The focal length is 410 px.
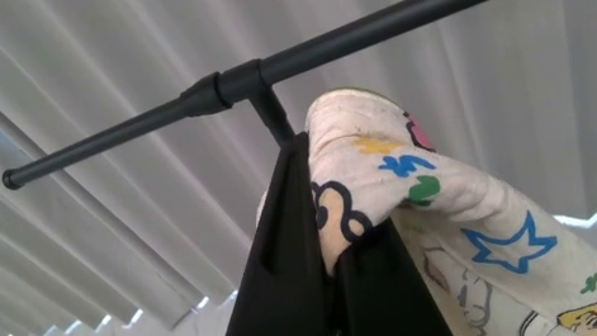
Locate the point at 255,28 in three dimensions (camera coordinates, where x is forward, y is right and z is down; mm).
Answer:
(954, -102, -327)

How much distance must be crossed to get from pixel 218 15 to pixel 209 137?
0.38 meters

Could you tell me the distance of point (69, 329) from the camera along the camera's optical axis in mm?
1965

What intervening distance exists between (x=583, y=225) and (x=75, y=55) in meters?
1.52

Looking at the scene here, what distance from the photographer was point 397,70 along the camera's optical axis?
1022 millimetres

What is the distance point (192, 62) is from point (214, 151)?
0.982 ft

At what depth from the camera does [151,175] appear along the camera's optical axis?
1265 millimetres

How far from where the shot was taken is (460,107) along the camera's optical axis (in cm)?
107.4

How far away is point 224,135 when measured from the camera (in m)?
1.18

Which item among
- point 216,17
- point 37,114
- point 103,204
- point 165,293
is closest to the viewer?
point 216,17

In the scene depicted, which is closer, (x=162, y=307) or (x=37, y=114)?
(x=37, y=114)

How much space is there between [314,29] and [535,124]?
2.074 ft

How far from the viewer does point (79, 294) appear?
172.6cm

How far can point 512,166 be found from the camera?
120.2 cm

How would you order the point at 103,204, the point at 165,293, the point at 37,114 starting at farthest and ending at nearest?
the point at 165,293
the point at 103,204
the point at 37,114

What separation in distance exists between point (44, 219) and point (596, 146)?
1696mm

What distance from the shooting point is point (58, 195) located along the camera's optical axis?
1.33 metres

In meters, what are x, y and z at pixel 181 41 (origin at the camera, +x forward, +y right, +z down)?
(0.966, -0.280, -0.303)

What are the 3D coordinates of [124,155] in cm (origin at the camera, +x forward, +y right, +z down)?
(120.3, -51.8, -3.7)

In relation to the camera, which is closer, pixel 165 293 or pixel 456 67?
pixel 456 67

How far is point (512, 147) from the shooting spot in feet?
3.79

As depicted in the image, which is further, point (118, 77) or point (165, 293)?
point (165, 293)

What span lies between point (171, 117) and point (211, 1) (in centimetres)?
62.4
